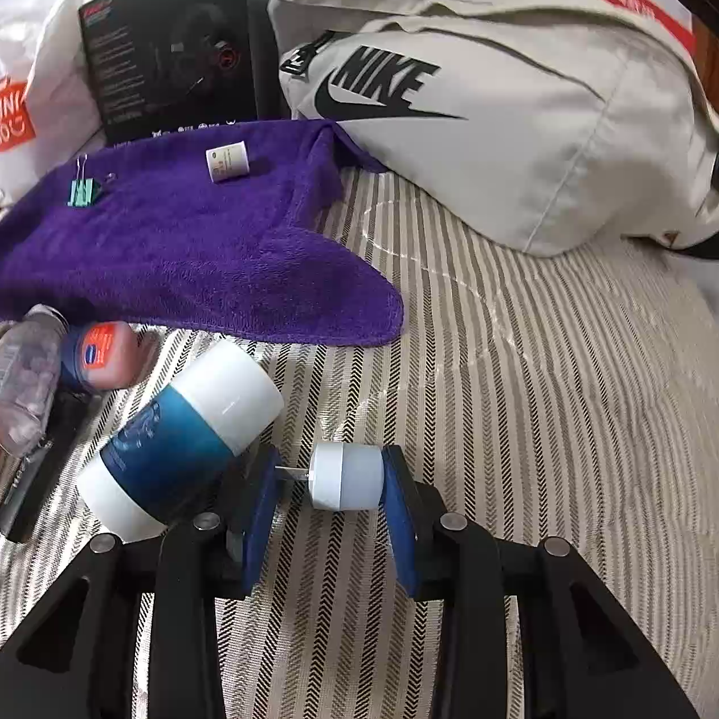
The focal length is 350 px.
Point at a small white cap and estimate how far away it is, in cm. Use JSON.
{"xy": [346, 473], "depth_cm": 10.5}
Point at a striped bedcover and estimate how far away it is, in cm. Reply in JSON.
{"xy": [568, 396], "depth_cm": 13.9}
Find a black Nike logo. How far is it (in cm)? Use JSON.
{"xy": [368, 72], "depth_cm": 18.3}
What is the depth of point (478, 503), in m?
0.115
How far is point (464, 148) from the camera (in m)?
0.168
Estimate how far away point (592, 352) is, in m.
0.153
